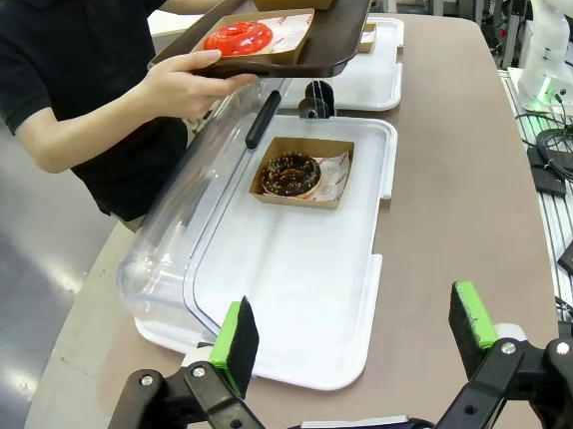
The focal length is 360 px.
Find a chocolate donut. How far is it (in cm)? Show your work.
Location: (291, 175)
Opposite edges: (263, 172), (319, 177)
Size in pixels = sqrt((319 - 263)^2 + (177 - 172)^2) = 56 px
Real size ≈ 9.1 cm
Distance from the camera = focal length * real size / size in pixels = 360 * 9.1 / 56 = 58.5 cm
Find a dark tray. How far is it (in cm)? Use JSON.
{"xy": [335, 30], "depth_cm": 50.5}
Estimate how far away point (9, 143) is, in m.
2.511
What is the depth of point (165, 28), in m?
1.244
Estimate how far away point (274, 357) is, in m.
0.397
